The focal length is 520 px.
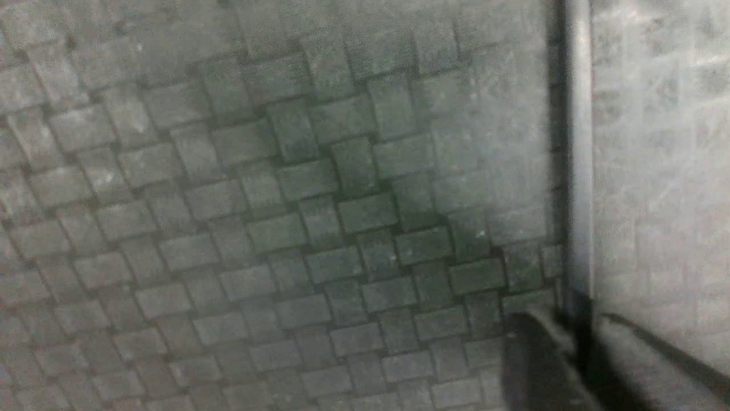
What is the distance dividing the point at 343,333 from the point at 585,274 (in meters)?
0.058

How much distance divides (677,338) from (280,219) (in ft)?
0.325

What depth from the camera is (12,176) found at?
0.113 m

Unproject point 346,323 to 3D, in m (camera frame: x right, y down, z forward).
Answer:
(-0.007, 0.026, 0.125)

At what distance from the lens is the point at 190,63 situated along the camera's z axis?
103 mm

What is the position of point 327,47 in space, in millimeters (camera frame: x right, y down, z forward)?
(-9, -33, 102)

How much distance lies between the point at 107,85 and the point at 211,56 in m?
0.022

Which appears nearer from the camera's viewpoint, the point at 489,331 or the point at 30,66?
the point at 30,66

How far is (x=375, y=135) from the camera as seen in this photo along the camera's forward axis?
10.8 centimetres

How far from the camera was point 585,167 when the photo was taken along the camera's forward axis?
0.362ft

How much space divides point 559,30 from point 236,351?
102 mm

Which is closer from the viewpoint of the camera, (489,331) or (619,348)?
(619,348)

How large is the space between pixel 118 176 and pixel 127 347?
0.044 meters

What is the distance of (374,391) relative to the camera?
132 mm

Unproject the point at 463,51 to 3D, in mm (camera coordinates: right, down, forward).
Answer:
(17, -32, 102)

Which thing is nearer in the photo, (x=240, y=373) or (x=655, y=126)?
(x=655, y=126)

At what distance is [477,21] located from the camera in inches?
3.92

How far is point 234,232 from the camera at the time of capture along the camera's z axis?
11.7 centimetres

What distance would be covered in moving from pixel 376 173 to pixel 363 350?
4.6 centimetres

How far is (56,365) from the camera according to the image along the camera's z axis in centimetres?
13.1

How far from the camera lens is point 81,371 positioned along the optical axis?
131mm
